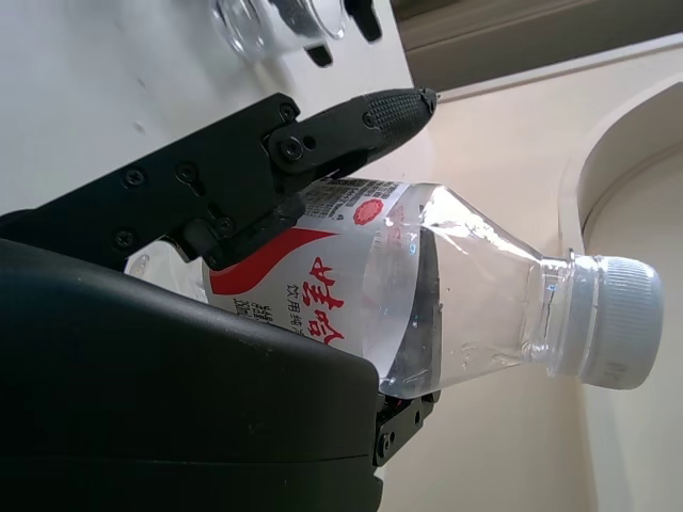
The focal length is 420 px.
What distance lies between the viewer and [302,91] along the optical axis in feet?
1.52

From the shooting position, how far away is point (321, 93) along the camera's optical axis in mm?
506

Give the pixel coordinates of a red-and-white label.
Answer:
[310, 305]

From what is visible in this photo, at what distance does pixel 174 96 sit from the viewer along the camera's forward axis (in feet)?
0.97

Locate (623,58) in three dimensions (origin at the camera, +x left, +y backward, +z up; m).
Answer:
(-0.506, -0.769, 0.369)

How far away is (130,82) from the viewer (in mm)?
264

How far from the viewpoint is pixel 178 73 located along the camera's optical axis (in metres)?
0.30

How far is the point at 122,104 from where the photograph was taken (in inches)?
10.15

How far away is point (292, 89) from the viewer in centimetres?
44.7

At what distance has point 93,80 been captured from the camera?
0.792 feet
